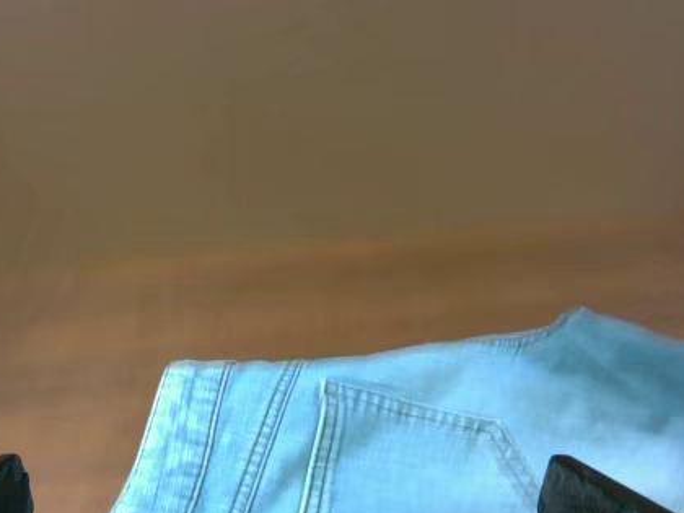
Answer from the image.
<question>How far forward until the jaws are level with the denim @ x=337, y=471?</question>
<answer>~147 millimeters</answer>
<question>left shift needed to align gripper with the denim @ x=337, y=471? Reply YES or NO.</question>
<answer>NO</answer>
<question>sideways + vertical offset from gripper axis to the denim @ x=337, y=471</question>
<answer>right 27 millimeters, then down 142 millimeters</answer>
